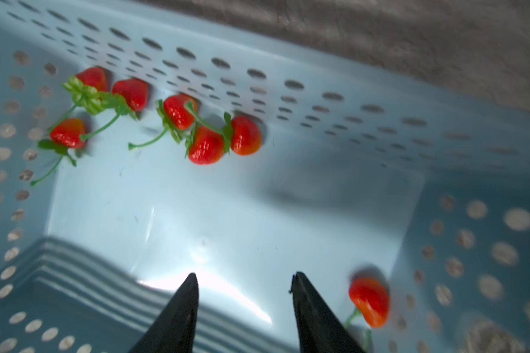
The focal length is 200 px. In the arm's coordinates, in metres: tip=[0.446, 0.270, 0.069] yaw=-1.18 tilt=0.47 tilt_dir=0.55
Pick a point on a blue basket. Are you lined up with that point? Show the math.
Blue basket: at (389, 175)
Where the gripper would land: (255, 245)
Offset right in the picture ≈ 0.093 m
Offset up in the picture ≈ 0.050 m
Picture right, in the arm's axes = (cos(yaw), sin(yaw)) = (cos(-1.18), sin(-1.18)) = (0.381, -0.925)
Picture up, in the arm's axes = (-sin(yaw), cos(yaw)) = (0.925, 0.381)
Move = offset right × picture right + offset up × picture up = 0.093 × (0.381, -0.925) + 0.050 × (0.925, 0.381) = (0.082, -0.067) m
New position = tip + move = (0.446, 0.270) + (0.082, -0.067) = (0.528, 0.203) m
Distance to move = √(0.082² + (-0.067)²) = 0.106 m
Lined up (within 0.02 m)? 0.106 ≥ 0.02, so no
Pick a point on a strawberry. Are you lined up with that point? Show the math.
Strawberry: at (246, 136)
Where the gripper would land: (255, 245)
Offset right in the picture ≈ -0.005 m
Offset up in the picture ≈ 0.075 m
Picture right, in the arm's axes = (cos(yaw), sin(yaw)) = (cos(-1.18), sin(-1.18)) = (0.381, -0.925)
Picture up, in the arm's axes = (-sin(yaw), cos(yaw)) = (0.925, 0.381)
Move = offset right × picture right + offset up × picture up = -0.005 × (0.381, -0.925) + 0.075 × (0.925, 0.381) = (0.067, 0.033) m
New position = tip + move = (0.446, 0.270) + (0.067, 0.033) = (0.513, 0.303) m
Distance to move = √(0.067² + 0.033²) = 0.075 m
Lined up (within 0.02 m)? 0.075 ≥ 0.02, so no
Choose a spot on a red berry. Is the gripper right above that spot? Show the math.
Red berry: at (207, 146)
Where the gripper would land: (255, 245)
Offset right in the picture ≈ -0.032 m
Offset up in the picture ≈ 0.068 m
Picture right, in the arm's axes = (cos(yaw), sin(yaw)) = (cos(-1.18), sin(-1.18)) = (0.381, -0.925)
Picture up, in the arm's axes = (-sin(yaw), cos(yaw)) = (0.925, 0.381)
Move = offset right × picture right + offset up × picture up = -0.032 × (0.381, -0.925) + 0.068 × (0.925, 0.381) = (0.051, 0.056) m
New position = tip + move = (0.446, 0.270) + (0.051, 0.056) = (0.497, 0.326) m
Distance to move = √(0.051² + 0.056²) = 0.076 m
Lined up (within 0.02 m)? 0.076 ≥ 0.02, so no
